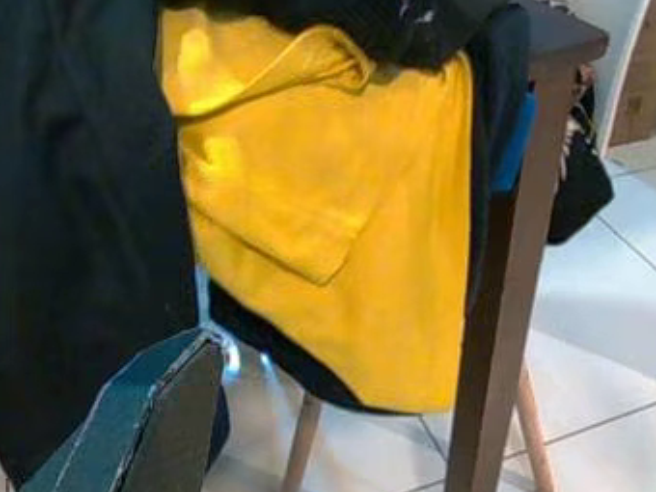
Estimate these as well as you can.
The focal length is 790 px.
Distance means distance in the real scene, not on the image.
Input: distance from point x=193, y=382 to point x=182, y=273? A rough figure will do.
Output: 10 inches
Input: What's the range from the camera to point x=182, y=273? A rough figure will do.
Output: 14 inches
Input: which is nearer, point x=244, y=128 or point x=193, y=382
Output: point x=193, y=382
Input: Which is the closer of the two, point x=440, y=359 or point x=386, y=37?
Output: point x=386, y=37
